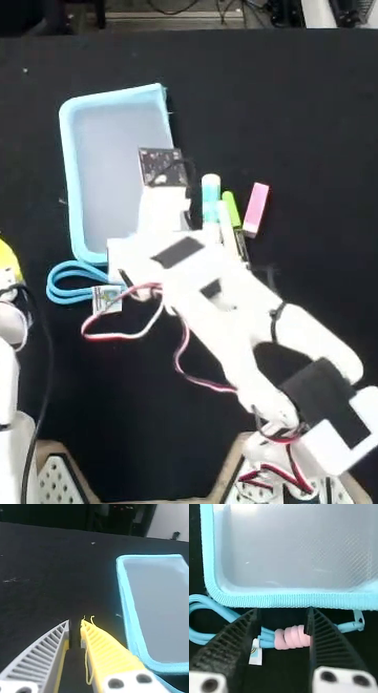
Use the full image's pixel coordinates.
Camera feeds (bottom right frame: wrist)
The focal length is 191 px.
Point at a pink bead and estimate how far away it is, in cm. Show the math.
Position in the image: (290, 637)
Opposite edges: (290, 627), (293, 648)
Size in pixels = √((293 - 290)² + (648 - 627)²) = 21 px
Actual size ≈ 1.7 cm
Depth = focal length × actual size / size in pixels = 191 × 1.7 / 21 = 15.5 cm
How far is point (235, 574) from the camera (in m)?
0.164
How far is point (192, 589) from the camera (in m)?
0.176
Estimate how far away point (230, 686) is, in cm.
7.8
